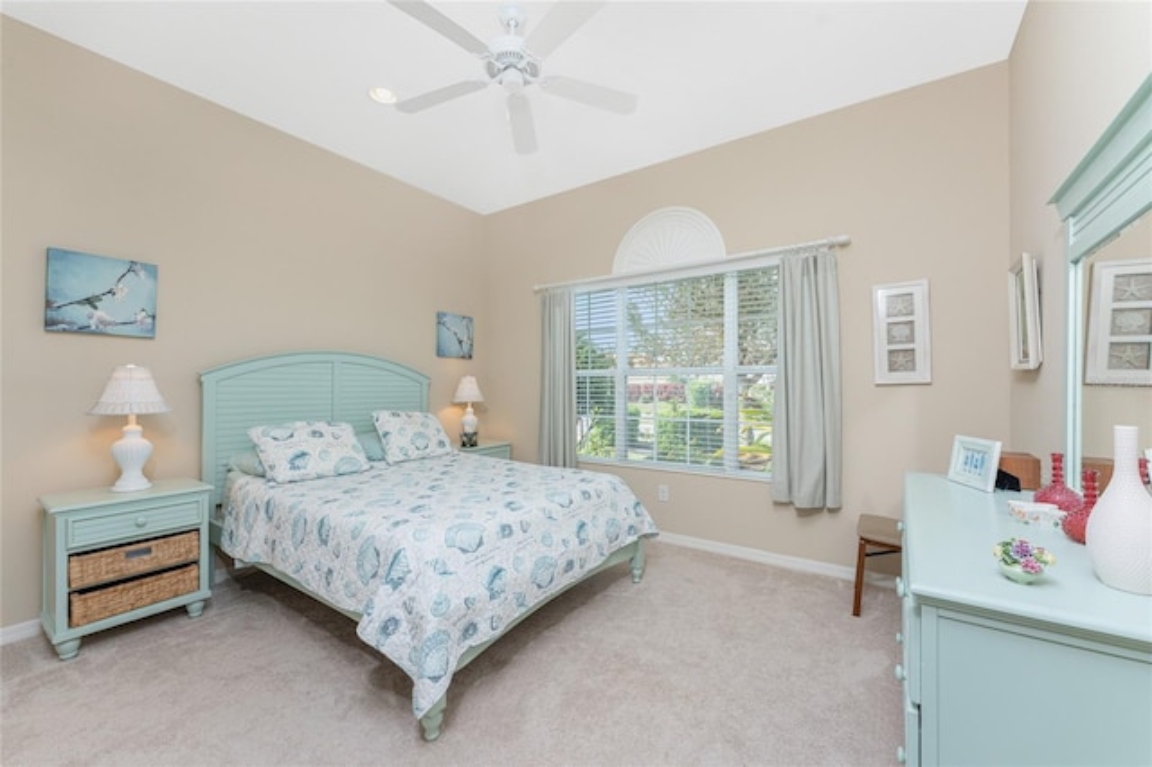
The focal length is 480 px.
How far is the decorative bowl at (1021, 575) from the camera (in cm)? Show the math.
Opposite edges: (998, 570), (1043, 579)
True span ~ 9.1 cm
Span in pixels = sqrt((1043 - 998)**2 + (579 - 570)**2) = 46 px
Distance from the camera = focal length * true span / span in pixels = 480 * 9.1 / 46 = 95.0 cm
